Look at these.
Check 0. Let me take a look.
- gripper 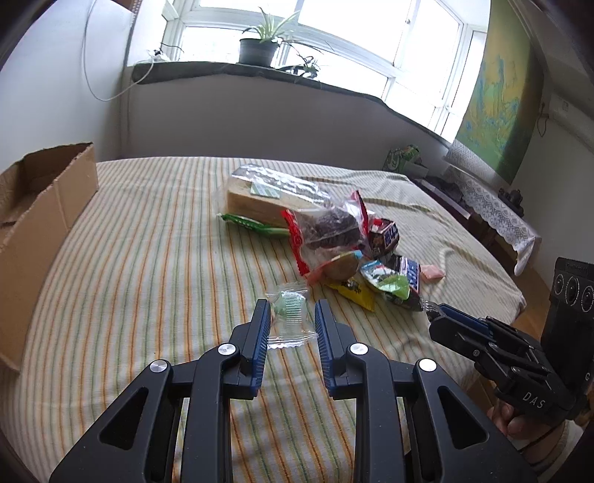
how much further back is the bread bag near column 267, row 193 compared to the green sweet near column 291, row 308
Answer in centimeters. 9.7 cm
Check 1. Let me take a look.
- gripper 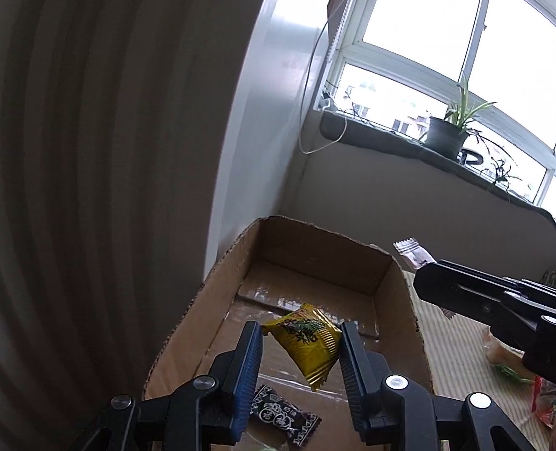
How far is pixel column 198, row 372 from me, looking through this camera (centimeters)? 18.2 cm
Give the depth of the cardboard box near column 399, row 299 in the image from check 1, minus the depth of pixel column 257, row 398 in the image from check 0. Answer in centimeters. 14.9 cm
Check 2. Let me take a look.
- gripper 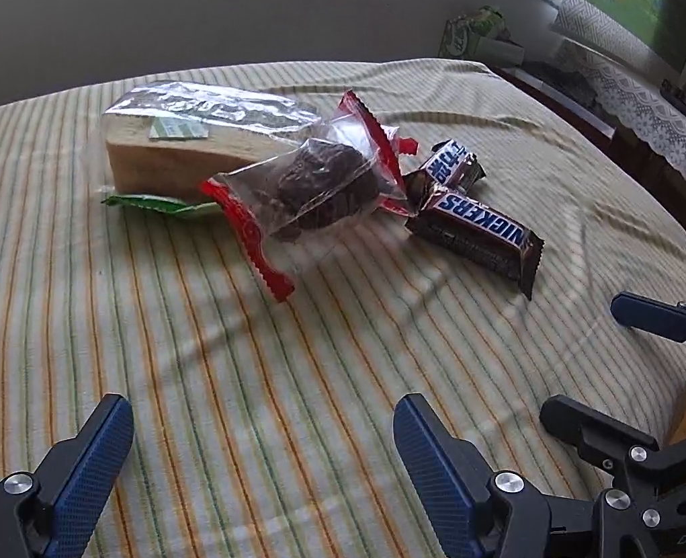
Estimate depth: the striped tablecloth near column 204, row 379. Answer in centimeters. 12.8 cm
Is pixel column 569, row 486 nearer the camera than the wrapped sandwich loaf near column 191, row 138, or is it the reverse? pixel column 569, row 486
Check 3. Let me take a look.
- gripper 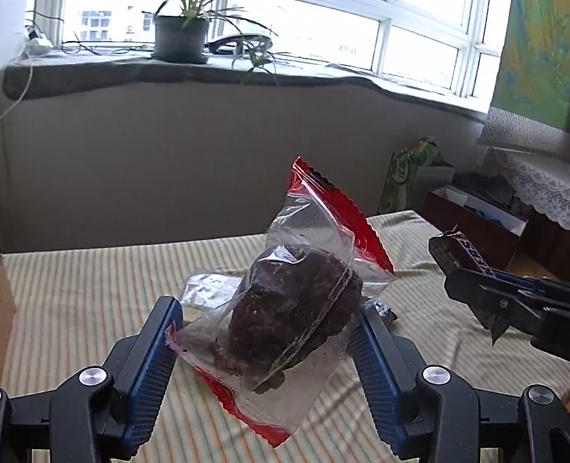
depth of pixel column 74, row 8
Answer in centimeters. 110.6 cm
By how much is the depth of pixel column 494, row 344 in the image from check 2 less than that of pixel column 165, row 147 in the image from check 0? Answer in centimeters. 45.5 cm
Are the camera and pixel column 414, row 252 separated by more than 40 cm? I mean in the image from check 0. no
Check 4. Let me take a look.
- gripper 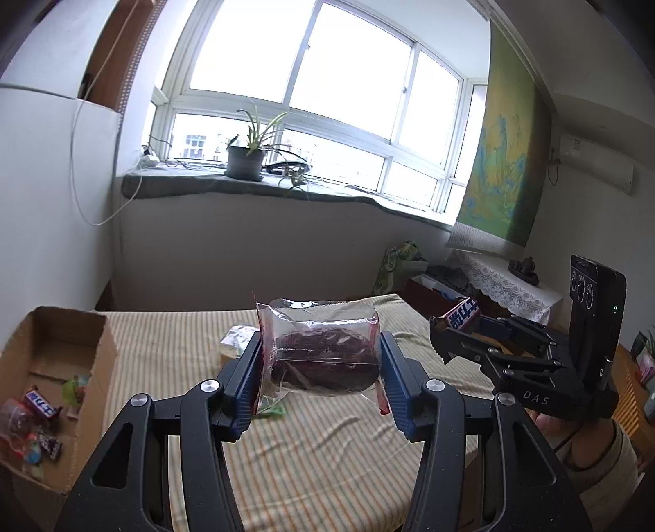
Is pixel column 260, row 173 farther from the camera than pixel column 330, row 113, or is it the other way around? pixel column 330, row 113
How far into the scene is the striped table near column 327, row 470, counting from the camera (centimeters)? 21.5 cm
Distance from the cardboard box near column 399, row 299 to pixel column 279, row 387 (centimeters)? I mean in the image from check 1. 14.5 cm
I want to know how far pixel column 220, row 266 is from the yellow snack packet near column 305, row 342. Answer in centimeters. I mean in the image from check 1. 12.8 cm
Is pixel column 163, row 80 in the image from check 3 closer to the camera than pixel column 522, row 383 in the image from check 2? no
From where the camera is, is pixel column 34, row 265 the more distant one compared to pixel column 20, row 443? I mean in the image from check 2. yes
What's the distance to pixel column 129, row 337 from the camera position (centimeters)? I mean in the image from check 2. 13.1 cm
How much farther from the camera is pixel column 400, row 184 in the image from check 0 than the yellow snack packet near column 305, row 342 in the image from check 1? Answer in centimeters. 36.7 cm
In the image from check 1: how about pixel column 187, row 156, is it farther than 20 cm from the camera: no
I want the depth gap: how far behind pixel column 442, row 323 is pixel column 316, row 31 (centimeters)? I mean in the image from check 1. 6.4 cm
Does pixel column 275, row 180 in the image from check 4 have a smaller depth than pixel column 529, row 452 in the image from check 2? no
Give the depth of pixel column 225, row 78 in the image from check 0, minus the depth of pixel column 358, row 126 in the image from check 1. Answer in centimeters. -18.2 cm
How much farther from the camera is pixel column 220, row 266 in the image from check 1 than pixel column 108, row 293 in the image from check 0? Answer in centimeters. 9.5 cm
